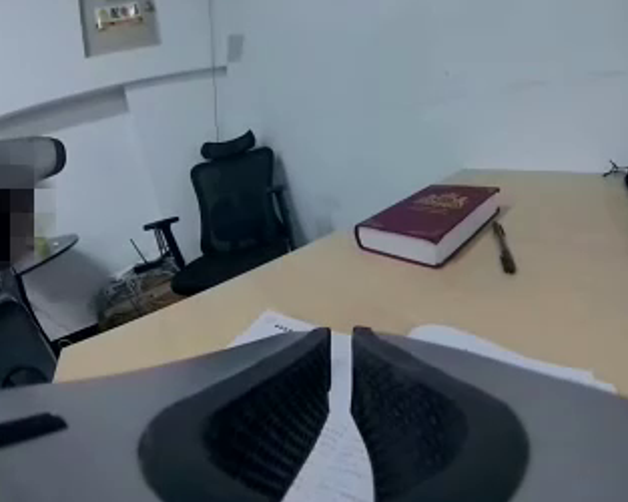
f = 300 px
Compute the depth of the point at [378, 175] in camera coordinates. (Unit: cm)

109.4 centimeters

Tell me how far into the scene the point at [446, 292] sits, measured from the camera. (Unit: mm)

342 millimeters

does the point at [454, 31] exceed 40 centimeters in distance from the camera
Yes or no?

yes

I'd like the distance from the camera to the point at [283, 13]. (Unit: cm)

110.5 centimeters

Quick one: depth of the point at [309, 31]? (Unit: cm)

102.6 centimeters

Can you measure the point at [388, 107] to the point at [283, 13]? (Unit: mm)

748 millimeters

